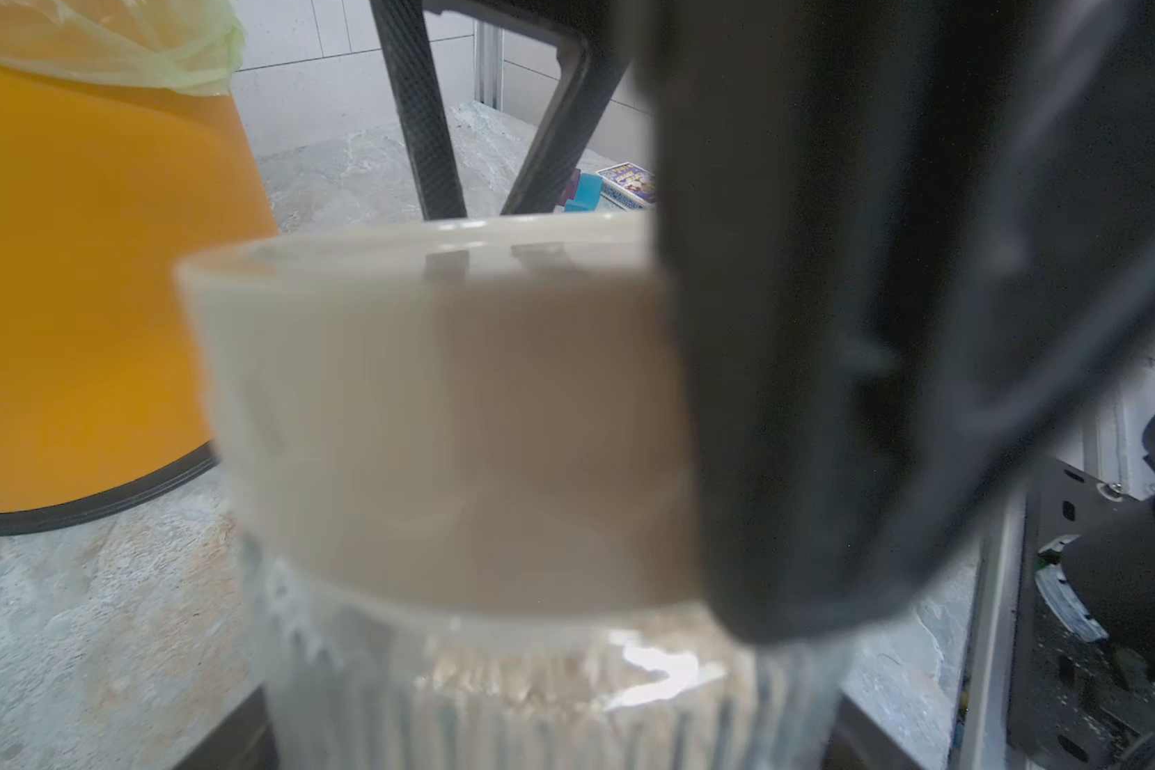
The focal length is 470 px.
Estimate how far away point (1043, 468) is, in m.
0.287
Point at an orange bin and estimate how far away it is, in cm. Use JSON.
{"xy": [62, 185], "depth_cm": 16.6}
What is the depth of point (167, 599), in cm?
21.4
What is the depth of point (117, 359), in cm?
20.5
